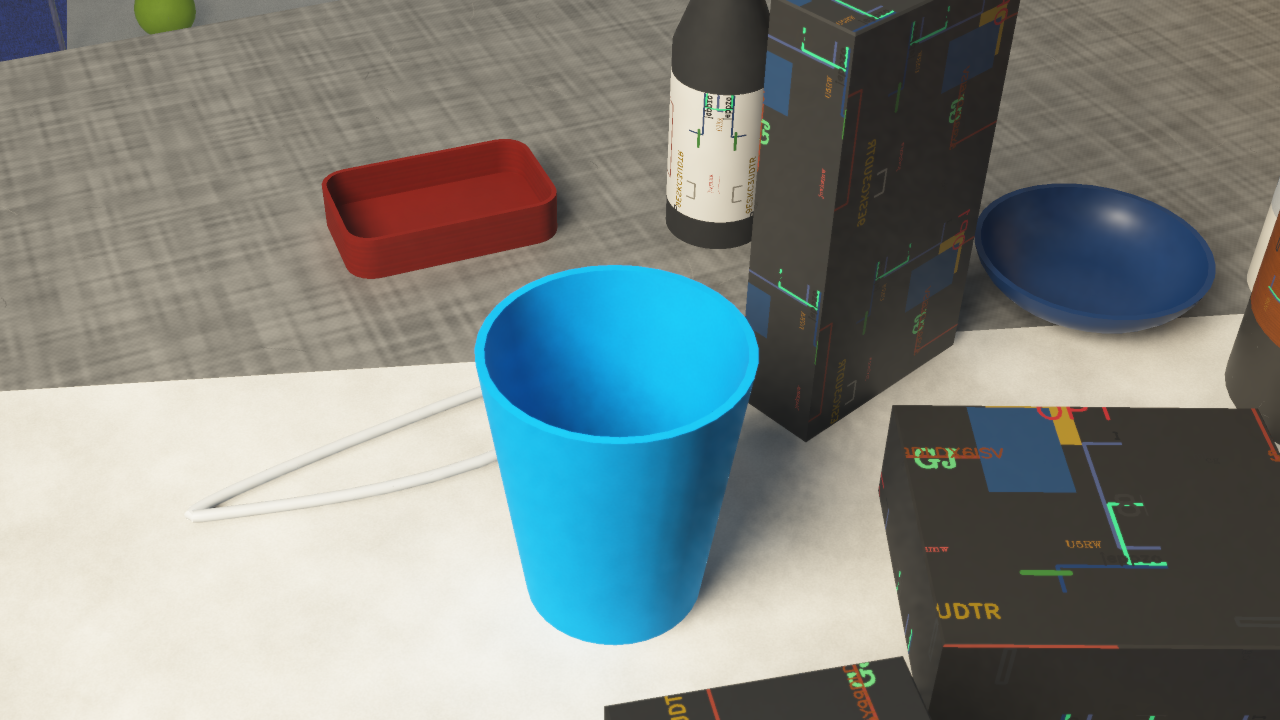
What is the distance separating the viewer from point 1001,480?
52.1 centimetres

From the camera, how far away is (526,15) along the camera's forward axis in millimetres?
881

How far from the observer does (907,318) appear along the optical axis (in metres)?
0.61

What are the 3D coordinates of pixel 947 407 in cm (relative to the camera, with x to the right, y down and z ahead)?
(11.1, 1.7, 55.0)

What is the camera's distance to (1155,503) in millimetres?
514

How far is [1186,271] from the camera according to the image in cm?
67.2

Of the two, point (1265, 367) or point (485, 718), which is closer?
point (485, 718)

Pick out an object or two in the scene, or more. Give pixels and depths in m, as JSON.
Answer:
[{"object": "cup", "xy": [615, 496], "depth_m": 0.460}, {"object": "tray", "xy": [439, 207], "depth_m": 0.720}]

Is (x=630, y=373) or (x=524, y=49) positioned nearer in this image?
(x=630, y=373)

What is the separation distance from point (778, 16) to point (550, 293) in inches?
4.74

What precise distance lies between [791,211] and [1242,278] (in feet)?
0.87

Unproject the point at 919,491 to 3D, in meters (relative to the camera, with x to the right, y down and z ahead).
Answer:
(0.095, 0.045, 0.516)

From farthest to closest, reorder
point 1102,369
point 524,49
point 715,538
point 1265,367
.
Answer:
point 524,49, point 1102,369, point 1265,367, point 715,538

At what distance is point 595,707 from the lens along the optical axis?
1.637 ft

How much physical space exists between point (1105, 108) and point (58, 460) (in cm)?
55.2

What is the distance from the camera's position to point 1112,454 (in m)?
0.53

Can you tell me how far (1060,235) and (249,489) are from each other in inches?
15.02

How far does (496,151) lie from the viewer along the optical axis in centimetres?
73.6
